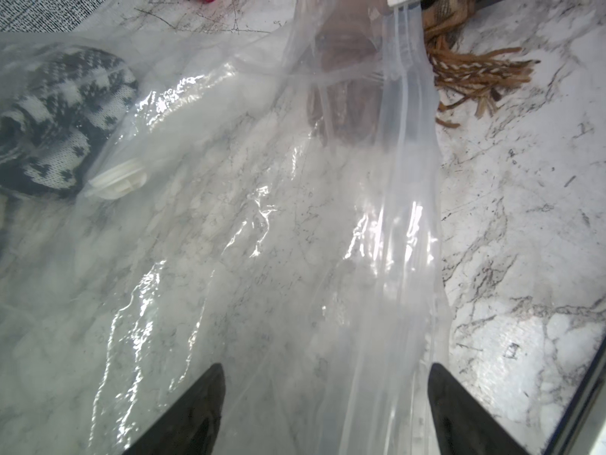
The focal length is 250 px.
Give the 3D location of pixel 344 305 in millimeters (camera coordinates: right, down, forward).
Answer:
(31, 52, 180)

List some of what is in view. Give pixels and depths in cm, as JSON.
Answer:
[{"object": "vacuum bag", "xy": [223, 256], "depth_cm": 21.6}]

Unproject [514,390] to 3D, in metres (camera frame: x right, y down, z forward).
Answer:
(0.125, 0.090, 0.140)

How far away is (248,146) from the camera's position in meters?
0.25

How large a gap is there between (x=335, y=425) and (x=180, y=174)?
23.6 cm

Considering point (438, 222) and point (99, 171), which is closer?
point (438, 222)

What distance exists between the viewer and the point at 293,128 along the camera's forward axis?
24.2 cm

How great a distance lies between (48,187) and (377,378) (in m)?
0.33

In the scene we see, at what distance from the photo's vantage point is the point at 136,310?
0.712 feet

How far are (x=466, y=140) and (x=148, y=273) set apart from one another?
0.936 ft

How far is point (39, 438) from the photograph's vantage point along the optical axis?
20.0 centimetres

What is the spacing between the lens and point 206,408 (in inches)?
3.21

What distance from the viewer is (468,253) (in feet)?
0.56

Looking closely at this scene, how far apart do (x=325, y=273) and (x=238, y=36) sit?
0.28 meters

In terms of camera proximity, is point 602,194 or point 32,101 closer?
point 602,194

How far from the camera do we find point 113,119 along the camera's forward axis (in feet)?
0.98

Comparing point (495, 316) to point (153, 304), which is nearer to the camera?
point (495, 316)

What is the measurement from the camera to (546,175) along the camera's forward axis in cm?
17.5
